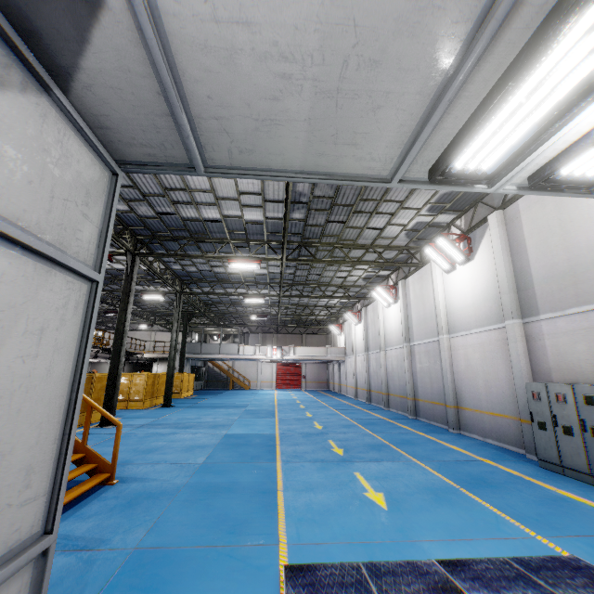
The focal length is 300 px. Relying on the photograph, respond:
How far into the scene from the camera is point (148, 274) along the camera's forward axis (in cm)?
2133

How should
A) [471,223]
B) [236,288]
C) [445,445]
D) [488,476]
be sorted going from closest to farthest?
[488,476] → [445,445] → [471,223] → [236,288]

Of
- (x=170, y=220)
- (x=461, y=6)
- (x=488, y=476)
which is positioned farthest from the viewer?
(x=170, y=220)

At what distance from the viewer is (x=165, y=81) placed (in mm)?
1918

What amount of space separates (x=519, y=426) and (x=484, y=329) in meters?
3.38

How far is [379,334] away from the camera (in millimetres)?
21875

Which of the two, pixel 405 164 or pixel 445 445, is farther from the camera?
pixel 445 445

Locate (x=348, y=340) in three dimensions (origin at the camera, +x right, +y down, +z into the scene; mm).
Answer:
(5536, 4639, 31922)

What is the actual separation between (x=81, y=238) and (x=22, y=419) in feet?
4.30

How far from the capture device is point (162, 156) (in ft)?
8.75

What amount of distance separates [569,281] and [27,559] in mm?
11096

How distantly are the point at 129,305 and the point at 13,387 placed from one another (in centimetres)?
1414

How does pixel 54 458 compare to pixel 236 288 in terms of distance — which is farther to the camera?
pixel 236 288

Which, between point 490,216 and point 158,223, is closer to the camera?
point 490,216

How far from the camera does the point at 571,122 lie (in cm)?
220

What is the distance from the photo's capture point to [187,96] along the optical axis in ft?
6.82

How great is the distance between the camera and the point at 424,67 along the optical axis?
1.87 meters

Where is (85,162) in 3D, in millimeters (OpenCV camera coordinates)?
(-1669, -1060, 2348)

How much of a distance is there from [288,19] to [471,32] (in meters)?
1.03

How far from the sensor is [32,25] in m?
1.67

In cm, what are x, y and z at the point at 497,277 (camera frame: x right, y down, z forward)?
(695, -69, 1032)

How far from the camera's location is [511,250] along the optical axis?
9992 mm

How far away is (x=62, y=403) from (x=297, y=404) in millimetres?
22467
